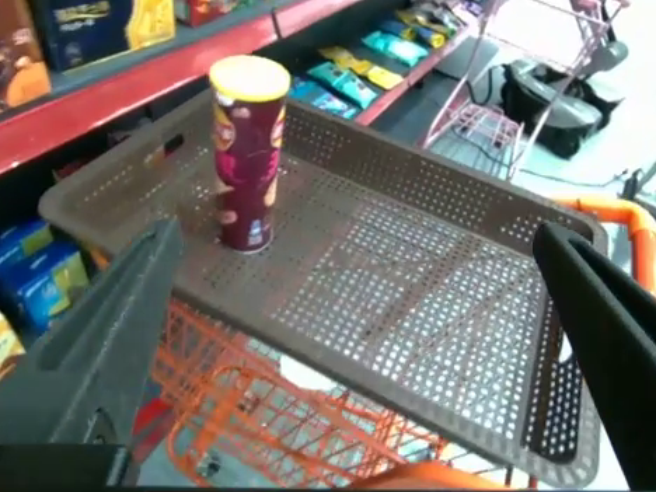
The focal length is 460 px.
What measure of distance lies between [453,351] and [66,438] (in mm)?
460

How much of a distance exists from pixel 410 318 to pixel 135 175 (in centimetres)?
35.6

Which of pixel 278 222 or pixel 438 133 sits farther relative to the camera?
pixel 438 133

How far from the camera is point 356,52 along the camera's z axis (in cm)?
136.3

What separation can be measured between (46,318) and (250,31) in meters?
0.514

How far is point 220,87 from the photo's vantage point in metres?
0.393

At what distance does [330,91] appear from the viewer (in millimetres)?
1218

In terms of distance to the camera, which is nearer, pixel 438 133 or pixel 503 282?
pixel 503 282

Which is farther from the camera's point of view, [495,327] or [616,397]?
[495,327]

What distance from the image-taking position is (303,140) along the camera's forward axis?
656 millimetres

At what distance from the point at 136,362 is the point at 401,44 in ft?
4.990

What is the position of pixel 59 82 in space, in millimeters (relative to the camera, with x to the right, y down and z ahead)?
(-278, -169, 470)

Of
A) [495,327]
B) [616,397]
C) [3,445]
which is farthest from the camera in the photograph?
[495,327]

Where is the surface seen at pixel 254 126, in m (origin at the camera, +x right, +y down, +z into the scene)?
(-0.067, -0.107, 0.413)

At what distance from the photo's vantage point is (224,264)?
518 mm

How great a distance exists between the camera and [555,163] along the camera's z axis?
1.991 m

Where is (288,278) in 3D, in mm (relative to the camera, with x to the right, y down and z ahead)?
(-47, 37, 521)

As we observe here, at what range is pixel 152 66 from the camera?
21.24 inches

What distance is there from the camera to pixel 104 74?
1.643 ft

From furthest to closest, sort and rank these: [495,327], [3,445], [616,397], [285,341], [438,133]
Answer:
[438,133], [495,327], [285,341], [616,397], [3,445]

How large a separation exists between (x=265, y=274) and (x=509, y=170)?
163.6 cm

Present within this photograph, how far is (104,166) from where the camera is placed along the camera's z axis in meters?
0.493

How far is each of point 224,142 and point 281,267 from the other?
0.163 metres
